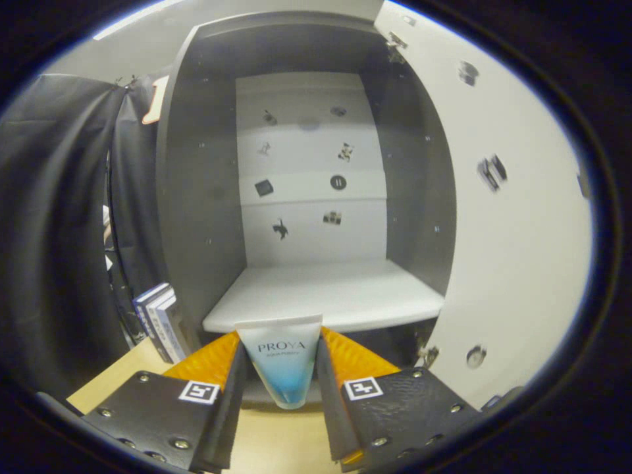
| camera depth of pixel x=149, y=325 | 0.383 meters |
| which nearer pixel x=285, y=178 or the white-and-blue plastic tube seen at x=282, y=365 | The white-and-blue plastic tube seen at x=282, y=365 |
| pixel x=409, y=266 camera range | 0.399 meters |
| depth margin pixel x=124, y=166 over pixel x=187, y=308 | 0.285 meters |
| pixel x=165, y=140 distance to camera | 0.163 meters |
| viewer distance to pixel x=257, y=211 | 0.484 meters |
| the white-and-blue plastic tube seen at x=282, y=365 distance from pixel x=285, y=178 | 0.446 meters |
